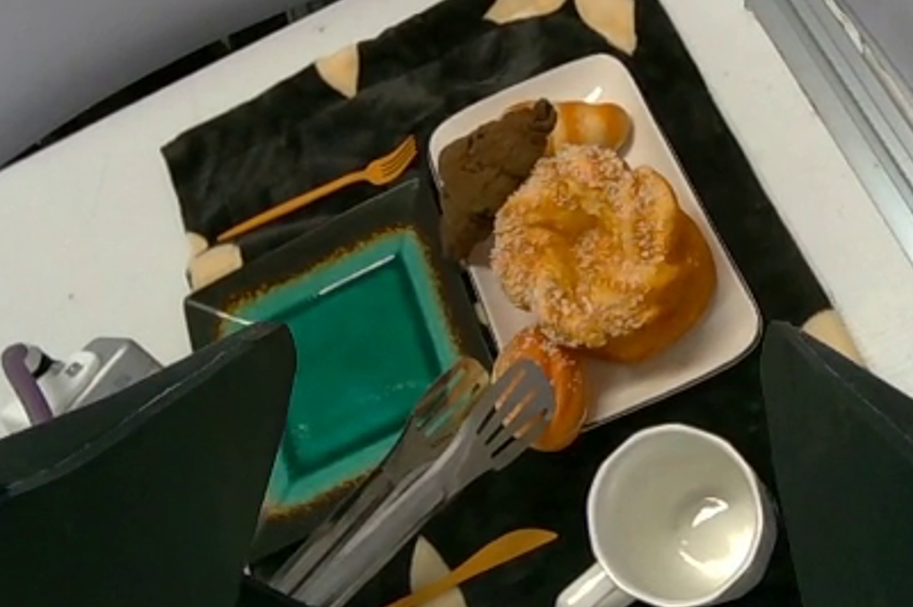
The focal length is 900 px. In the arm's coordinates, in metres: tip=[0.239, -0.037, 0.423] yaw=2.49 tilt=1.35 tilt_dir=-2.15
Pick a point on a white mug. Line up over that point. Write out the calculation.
White mug: at (681, 512)
Going straight down, the gripper lands at: (742, 569)
Gap right in the picture ~ -0.028 m
Gap up in the picture ~ 0.027 m
Picture right, in the arm's axes = (cos(yaw), sin(yaw)) = (cos(2.49), sin(2.49)) = (-0.795, 0.606)
Picture up, in the arm's axes = (-sin(yaw), cos(yaw)) = (-0.606, -0.795)
Move = gap right * picture right + gap up * picture up = -0.028 * (-0.795, 0.606) + 0.027 * (-0.606, -0.795) = (0.006, -0.038) m
Target = tip + move = (0.239, -0.037) + (0.006, -0.038) = (0.245, -0.075) m
Distance to move = sqrt(0.006**2 + (-0.038)**2) = 0.038 m
Lined up already (within 0.02 m)? 0.038 >= 0.02, so no
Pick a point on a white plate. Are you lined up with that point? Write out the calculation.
White plate: at (726, 329)
Going straight down, the gripper lands at: (742, 569)
Gap right in the picture ~ -0.003 m
Gap up in the picture ~ 0.141 m
Picture right, in the arm's axes = (cos(yaw), sin(yaw)) = (cos(2.49), sin(2.49)) = (-0.795, 0.606)
Picture up, in the arm's axes = (-sin(yaw), cos(yaw)) = (-0.606, -0.795)
Move = gap right * picture right + gap up * picture up = -0.003 * (-0.795, 0.606) + 0.141 * (-0.606, -0.795) = (-0.083, -0.114) m
Target = tip + move = (0.239, -0.037) + (-0.083, -0.114) = (0.156, -0.151) m
Distance to move = sqrt((-0.083)**2 + (-0.114)**2) = 0.141 m
Lined up (within 0.02 m)? 0.141 >= 0.02, so no
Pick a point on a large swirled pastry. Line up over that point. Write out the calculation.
Large swirled pastry: at (599, 254)
Going straight down, the gripper lands at: (742, 569)
Gap right in the picture ~ -0.070 m
Gap up in the picture ~ 0.177 m
Picture right, in the arm's axes = (cos(yaw), sin(yaw)) = (cos(2.49), sin(2.49)) = (-0.795, 0.606)
Picture up, in the arm's axes = (-sin(yaw), cos(yaw)) = (-0.606, -0.795)
Move = gap right * picture right + gap up * picture up = -0.070 * (-0.795, 0.606) + 0.177 * (-0.606, -0.795) = (-0.052, -0.183) m
Target = tip + move = (0.239, -0.037) + (-0.052, -0.183) = (0.187, -0.220) m
Distance to move = sqrt((-0.052)**2 + (-0.183)**2) = 0.190 m
Lined up already (within 0.02 m)? 0.190 >= 0.02, so no
